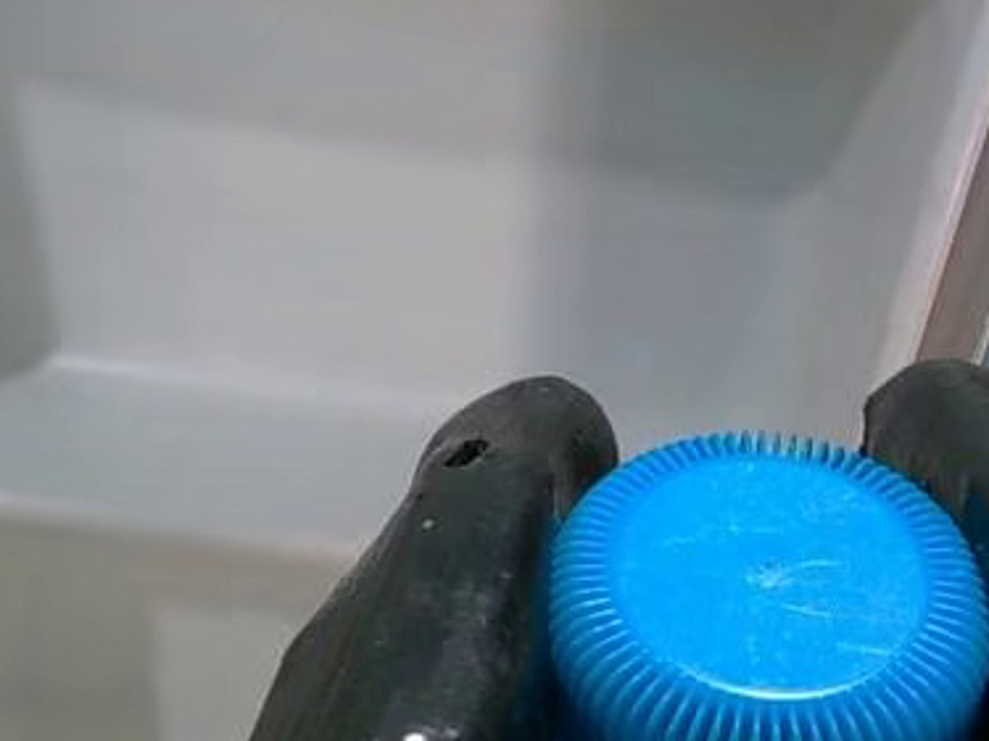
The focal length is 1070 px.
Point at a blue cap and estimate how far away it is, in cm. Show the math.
Position in the image: (768, 610)
Opposite edges: (557, 675), (985, 675)
Span in the image = 985 - 557 = 428 px
Real span: about 2.7 cm
Distance = focal length * real span / span in the image = 1070 * 2.7 / 428 = 6.8 cm
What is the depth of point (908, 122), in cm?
25.8
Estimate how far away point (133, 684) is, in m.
0.473
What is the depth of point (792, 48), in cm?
28.3
